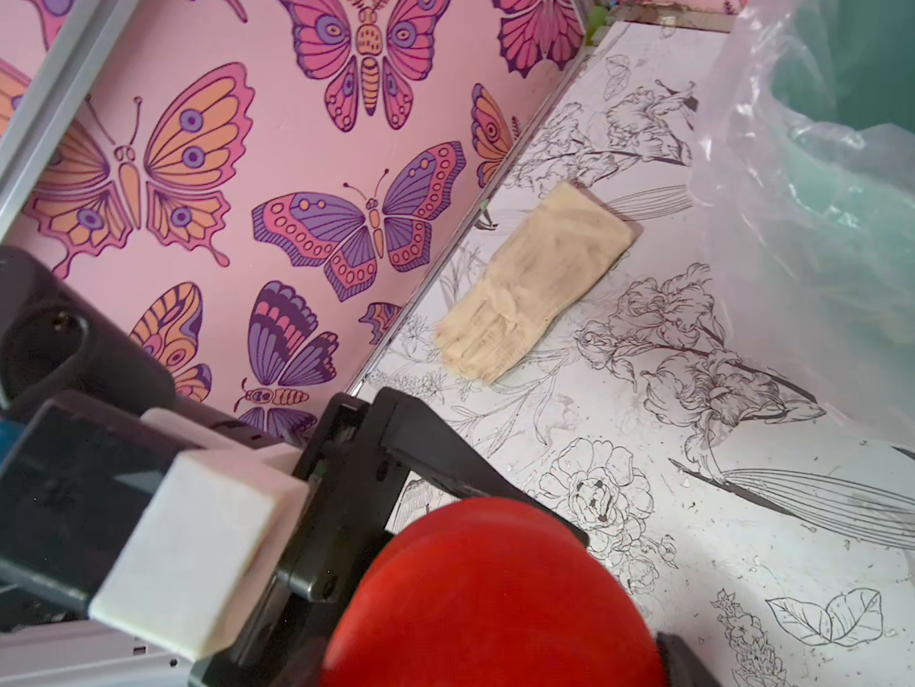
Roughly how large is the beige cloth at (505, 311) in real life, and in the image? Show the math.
Real size ≈ 24.1 cm
Edge pixels: (452, 371), (600, 206)
Apparent size = √((600 − 452)² + (371 − 206)²) = 222 px
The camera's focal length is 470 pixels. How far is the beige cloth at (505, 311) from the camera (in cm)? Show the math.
Depth = focal length × real size / apparent size = 470 × 24.1 / 222 = 51.0 cm
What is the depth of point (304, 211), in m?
0.580
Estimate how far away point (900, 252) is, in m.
0.134
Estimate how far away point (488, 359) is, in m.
0.534
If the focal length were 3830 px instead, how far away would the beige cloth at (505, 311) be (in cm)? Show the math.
Depth = focal length × real size / apparent size = 3830 × 24.1 / 222 = 415.8 cm
